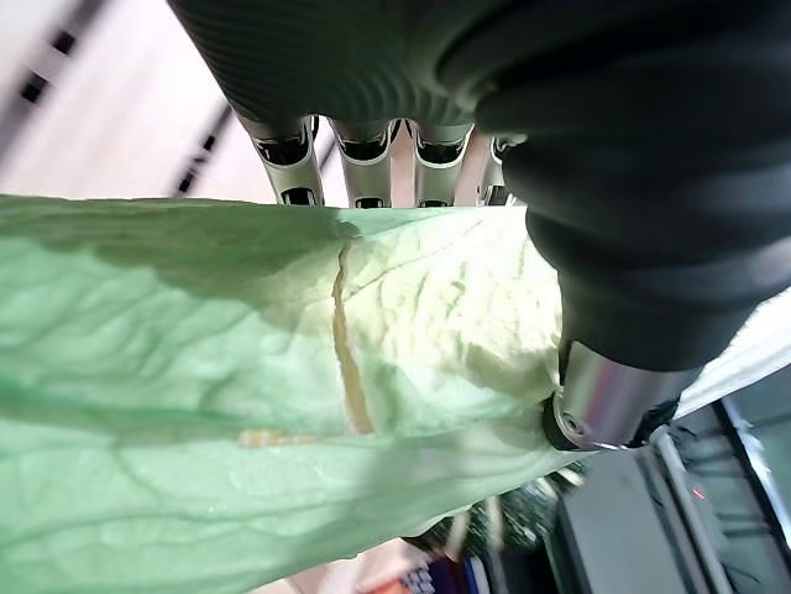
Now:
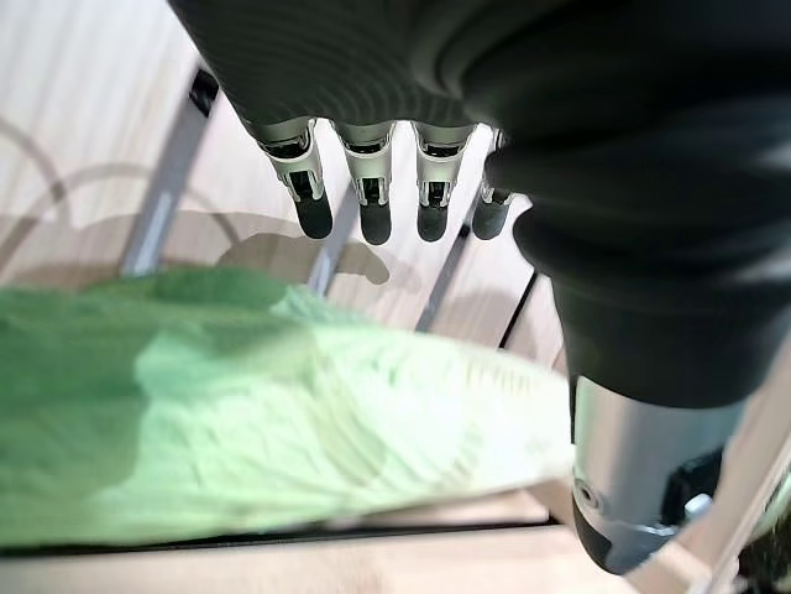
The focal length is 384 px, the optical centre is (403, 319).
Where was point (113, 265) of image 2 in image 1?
out of view
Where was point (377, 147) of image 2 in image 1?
on the gripper
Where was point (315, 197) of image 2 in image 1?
moved
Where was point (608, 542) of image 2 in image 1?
on the gripper
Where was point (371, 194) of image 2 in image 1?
moved
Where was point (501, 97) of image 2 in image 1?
on the gripper
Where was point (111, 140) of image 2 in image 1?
out of view
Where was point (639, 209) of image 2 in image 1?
on the gripper
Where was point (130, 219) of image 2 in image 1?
out of view
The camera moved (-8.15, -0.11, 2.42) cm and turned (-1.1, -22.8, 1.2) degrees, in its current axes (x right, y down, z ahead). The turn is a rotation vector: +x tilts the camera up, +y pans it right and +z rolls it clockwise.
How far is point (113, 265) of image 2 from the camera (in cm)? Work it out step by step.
Match in image 1: out of view, so can't triangulate
Depth ~ 19.3 cm
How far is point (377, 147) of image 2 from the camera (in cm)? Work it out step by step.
Match in image 1: it moves with the camera, so can't triangulate
Depth ~ 13.8 cm
